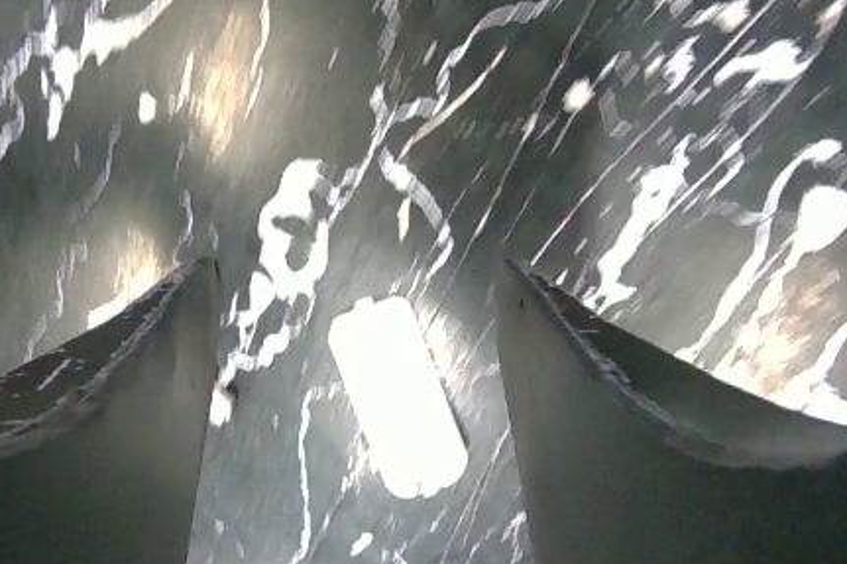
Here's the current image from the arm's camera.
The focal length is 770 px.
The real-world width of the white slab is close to 3.2 cm.
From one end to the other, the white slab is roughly 7.0 cm.
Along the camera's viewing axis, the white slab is 24.8 cm out.
